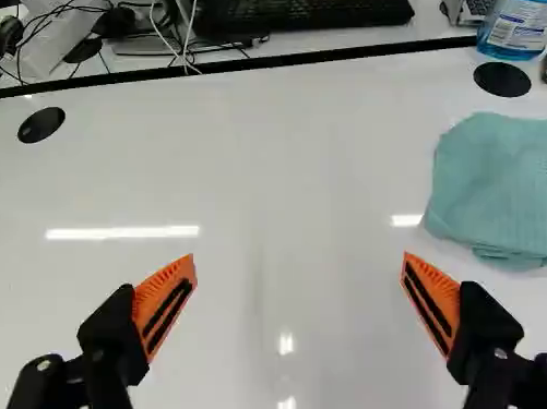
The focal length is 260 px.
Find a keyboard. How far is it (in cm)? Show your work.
Pixel: (324, 10)
Edge pixels: (196, 18), (409, 5)
Apparent size = sqrt((409 - 196)^2 + (18 - 5)^2) = 213 px
Physical size ≈ 43.5 cm
Depth = focal length * physical size / apparent size = 260 * 43.5 / 213 = 53.1 cm
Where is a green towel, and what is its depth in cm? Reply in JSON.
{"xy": [516, 181], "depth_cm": 30.1}
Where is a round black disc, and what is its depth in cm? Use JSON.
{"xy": [501, 79], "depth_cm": 43.9}
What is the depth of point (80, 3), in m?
0.58
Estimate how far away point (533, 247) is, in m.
0.27
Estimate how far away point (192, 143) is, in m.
0.43
